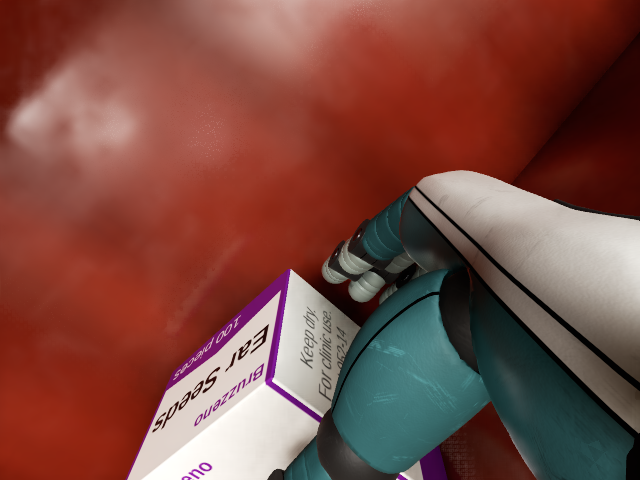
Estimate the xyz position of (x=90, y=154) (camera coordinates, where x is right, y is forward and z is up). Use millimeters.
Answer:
(-117, 226, 44)

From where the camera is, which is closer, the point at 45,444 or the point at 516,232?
the point at 516,232

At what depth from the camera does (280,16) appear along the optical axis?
0.783ft

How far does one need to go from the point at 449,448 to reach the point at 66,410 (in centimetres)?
20.2

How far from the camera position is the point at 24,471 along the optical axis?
0.24 metres

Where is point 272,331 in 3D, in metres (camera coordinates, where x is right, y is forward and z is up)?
(-0.018, 0.165, -0.034)

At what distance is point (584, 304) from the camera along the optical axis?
0.06 meters

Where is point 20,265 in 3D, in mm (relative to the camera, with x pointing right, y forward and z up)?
(-153, 226, -13)

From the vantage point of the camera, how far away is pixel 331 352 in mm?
179

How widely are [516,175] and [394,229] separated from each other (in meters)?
0.18

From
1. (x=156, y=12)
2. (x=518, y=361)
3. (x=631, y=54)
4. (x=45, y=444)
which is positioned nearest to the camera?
(x=518, y=361)

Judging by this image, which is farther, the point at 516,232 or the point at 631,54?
the point at 631,54

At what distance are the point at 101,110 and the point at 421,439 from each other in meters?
0.21

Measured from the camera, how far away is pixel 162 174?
23.7 cm

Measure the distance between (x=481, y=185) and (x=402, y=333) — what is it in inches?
1.79

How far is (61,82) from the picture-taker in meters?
0.22

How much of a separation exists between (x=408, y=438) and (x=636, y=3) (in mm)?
343

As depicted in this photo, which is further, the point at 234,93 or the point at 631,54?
the point at 631,54

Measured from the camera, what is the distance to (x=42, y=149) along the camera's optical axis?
220 mm

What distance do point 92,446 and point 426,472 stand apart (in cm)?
18.9

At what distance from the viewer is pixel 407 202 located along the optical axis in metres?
0.13

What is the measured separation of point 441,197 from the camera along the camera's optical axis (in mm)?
114

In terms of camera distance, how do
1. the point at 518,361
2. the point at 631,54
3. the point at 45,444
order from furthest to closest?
the point at 631,54, the point at 45,444, the point at 518,361
